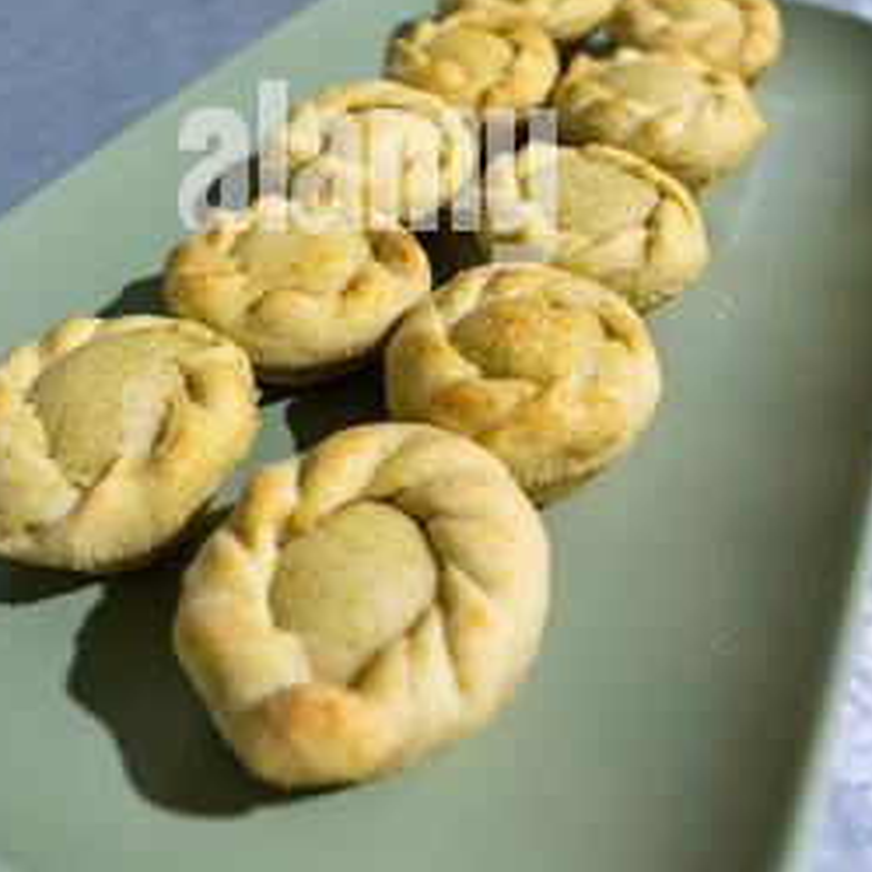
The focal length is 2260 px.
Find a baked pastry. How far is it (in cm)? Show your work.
Position in the image: (365, 604)
Opposite edges: (218, 726), (513, 485)
Apparent size = sqrt((513 - 218)^2 + (726 - 485)^2) = 381 px
Real size: about 6.8 cm
Depth = focal length * real size / apparent size = 2260 * 6.8 / 381 = 40.3 cm
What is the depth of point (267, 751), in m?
0.392
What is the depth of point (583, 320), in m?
0.451
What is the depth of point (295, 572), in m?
0.408
